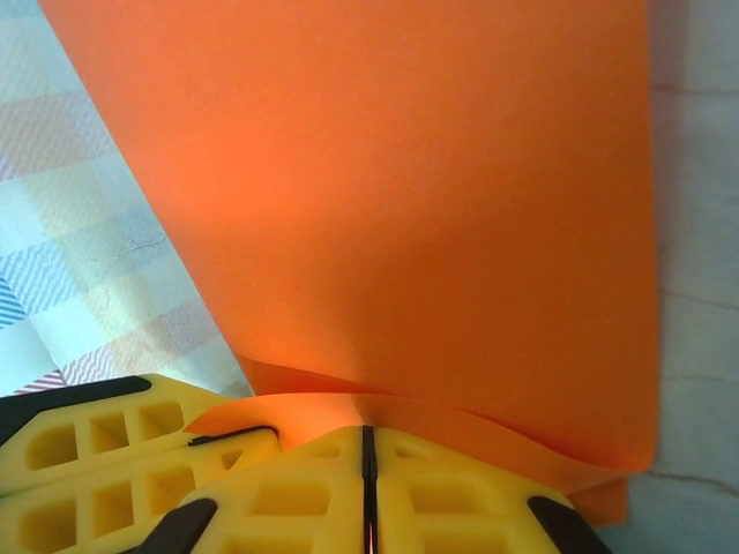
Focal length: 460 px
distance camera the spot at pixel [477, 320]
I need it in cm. 6.1 centimeters
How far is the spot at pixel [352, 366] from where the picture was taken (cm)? 8.6 centimeters
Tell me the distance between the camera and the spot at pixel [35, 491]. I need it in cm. 9.4 centimeters
